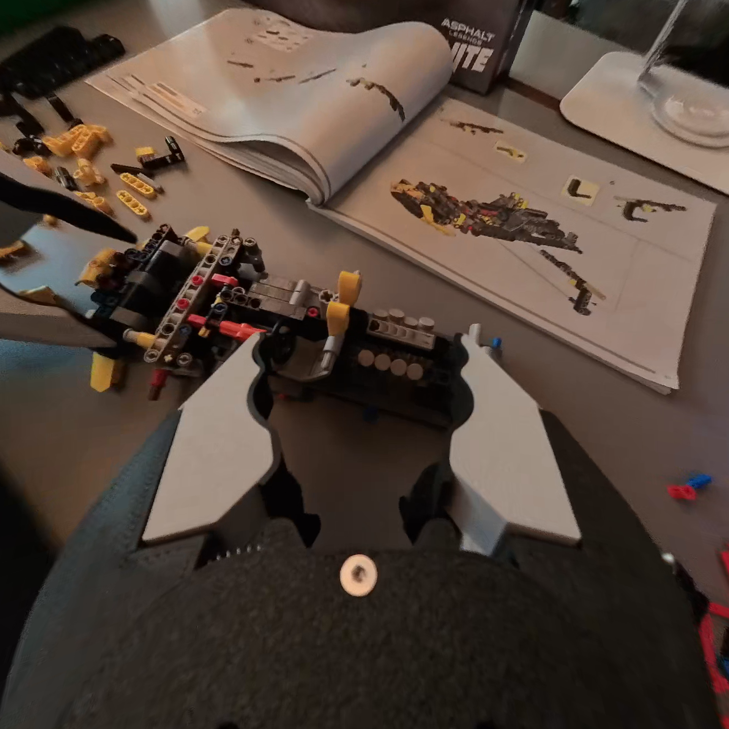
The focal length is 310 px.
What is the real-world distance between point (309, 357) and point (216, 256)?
88 mm

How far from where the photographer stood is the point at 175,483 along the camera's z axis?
0.224 feet

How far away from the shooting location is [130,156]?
246 millimetres

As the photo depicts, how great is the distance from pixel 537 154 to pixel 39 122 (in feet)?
1.392

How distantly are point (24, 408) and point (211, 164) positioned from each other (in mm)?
211

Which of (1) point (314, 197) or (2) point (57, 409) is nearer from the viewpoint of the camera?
(2) point (57, 409)

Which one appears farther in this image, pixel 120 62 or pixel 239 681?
pixel 120 62

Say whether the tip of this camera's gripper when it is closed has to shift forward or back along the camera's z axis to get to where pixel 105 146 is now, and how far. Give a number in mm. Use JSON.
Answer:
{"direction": "forward", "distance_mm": 97}

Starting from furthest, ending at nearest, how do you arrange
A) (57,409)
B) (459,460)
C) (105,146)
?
1. (105,146)
2. (57,409)
3. (459,460)

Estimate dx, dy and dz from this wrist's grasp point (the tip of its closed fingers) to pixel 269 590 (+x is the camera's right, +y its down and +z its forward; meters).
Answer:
(-0.014, 0.050, -0.104)

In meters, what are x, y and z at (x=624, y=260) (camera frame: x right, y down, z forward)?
(0.192, -0.077, 0.226)

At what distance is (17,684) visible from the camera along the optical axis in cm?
4.2

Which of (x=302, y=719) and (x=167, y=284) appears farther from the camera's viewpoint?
(x=167, y=284)

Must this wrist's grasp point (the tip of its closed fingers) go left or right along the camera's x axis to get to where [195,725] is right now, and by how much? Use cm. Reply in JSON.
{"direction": "left", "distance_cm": 1.9}

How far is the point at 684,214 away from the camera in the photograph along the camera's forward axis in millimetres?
247

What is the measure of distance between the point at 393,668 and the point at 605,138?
408 millimetres

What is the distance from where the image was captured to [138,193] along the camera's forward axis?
0.760 feet

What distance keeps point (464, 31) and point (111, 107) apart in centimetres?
31.9

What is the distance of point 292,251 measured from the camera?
217 mm

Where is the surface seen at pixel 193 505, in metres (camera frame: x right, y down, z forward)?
(-0.036, 0.030, 0.064)

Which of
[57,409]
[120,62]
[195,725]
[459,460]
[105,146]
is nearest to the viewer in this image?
[195,725]

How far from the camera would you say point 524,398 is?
93 millimetres

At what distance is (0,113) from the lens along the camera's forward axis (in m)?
0.253

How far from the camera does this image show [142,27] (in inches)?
12.59

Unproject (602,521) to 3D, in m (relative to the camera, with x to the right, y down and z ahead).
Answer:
(0.047, 0.031, 0.061)

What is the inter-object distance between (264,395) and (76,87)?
38.6 centimetres

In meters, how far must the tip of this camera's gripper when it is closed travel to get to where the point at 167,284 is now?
0.122
